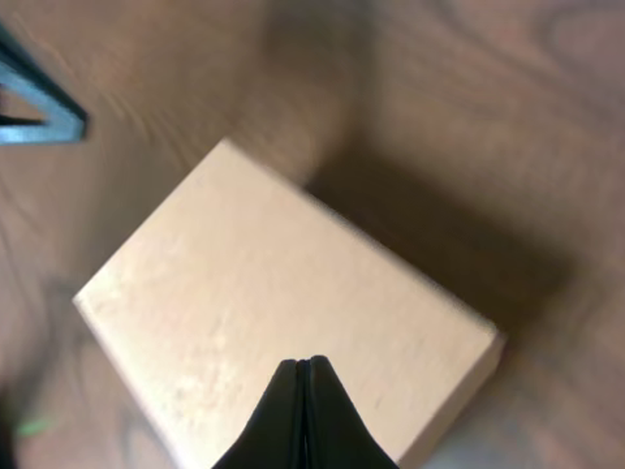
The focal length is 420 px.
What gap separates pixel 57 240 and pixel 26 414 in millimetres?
200

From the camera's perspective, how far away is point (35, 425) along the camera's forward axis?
1.486 ft

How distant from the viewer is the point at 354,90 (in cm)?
34.9

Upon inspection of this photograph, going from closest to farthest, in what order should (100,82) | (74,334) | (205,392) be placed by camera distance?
1. (205,392)
2. (74,334)
3. (100,82)

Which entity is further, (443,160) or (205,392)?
(443,160)

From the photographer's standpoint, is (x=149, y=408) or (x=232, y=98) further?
(x=232, y=98)

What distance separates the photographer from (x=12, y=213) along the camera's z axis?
0.573 metres

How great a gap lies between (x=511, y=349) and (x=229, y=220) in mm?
186

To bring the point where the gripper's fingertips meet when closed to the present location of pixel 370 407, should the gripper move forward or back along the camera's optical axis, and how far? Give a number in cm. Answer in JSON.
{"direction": "forward", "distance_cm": 9.2}

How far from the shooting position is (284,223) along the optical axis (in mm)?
231

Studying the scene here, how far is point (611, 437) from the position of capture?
8.93 inches

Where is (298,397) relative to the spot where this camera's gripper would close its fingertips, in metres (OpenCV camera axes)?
(0.000, -0.005, -0.020)

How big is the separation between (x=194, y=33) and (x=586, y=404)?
48.4cm

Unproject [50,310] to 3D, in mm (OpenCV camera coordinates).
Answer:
(-306, 89, 483)

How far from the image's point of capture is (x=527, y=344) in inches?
9.99

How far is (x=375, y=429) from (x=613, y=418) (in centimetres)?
14.3

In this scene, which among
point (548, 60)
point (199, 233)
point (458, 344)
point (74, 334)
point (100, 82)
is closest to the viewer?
point (458, 344)

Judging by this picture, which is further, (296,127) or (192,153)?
(192,153)

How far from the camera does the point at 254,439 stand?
60 millimetres

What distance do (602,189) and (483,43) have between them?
0.132 m

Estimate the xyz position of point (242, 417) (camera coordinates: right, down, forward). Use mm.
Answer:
(-36, 93, 214)

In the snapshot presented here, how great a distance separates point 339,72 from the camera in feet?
1.183

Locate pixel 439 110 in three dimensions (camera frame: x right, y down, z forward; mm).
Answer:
(93, -91, 311)

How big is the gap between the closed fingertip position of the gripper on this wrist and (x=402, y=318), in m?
0.104

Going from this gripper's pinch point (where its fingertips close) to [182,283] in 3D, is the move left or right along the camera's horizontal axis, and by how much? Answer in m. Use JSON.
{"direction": "left", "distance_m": 0.076}

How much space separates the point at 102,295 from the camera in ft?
0.918

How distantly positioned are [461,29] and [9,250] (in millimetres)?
598
